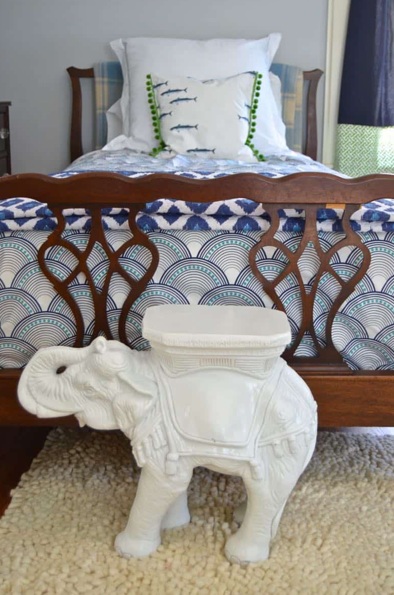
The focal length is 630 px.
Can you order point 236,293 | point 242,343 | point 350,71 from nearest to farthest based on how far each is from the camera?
point 242,343 → point 236,293 → point 350,71

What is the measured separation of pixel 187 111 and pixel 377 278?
1449 mm

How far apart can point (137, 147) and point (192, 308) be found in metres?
1.65

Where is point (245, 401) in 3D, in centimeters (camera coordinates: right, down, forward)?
(9, 19, 112)

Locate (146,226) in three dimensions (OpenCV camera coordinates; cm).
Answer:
(-10, -15, 131)

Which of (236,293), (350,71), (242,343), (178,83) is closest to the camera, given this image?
(242,343)

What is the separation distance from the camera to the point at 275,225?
1.27 metres

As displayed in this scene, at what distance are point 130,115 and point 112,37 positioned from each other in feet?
1.89

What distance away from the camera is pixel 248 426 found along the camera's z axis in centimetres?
112

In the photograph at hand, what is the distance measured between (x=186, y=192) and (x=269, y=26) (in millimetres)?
2179

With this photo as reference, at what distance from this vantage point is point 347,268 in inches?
51.9

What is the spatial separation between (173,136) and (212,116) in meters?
0.17

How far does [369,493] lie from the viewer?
1.44 meters

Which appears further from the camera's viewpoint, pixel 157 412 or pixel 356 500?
pixel 356 500

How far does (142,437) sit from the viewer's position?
113 centimetres

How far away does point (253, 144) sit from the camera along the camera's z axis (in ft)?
8.73

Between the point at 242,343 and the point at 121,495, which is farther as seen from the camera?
the point at 121,495

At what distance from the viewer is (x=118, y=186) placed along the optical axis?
1.25 metres

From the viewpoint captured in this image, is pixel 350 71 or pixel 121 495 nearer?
pixel 121 495

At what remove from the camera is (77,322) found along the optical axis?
4.33 ft

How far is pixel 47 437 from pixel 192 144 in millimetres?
1323

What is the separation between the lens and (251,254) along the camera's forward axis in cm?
129

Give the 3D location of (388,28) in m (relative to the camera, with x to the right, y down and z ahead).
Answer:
(0.88, -1.24, 2.89)
